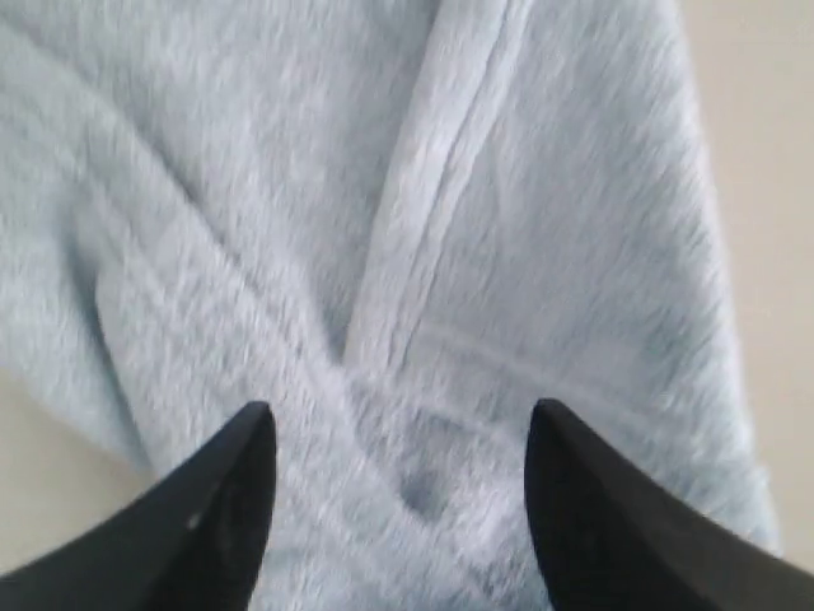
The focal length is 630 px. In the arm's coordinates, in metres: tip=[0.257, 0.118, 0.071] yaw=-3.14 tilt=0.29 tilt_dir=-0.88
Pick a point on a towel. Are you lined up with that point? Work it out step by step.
Towel: pixel (397, 222)
Going straight down, the gripper lands at: (447, 346)
Error right in the picture ≈ -0.017 m
Error up in the picture ≈ 0.040 m
Picture right, in the arm's axes = (cos(yaw), sin(yaw)) = (cos(-3.14), sin(-3.14)) = (-1.000, -0.002)
Picture up, in the arm's axes = (-sin(yaw), cos(yaw)) = (0.002, -1.000)
Move = error right × picture right + error up × picture up = -0.017 × (-1.000, -0.002) + 0.040 × (0.002, -1.000) = (0.017, -0.040) m
Goal = tip + move = (0.257, 0.118) + (0.017, -0.040) = (0.274, 0.078) m
Length of the move = √(0.017² + (-0.040)²) = 0.043 m
Lined up (within 0.02 m)? 0.043 ≥ 0.02, so no
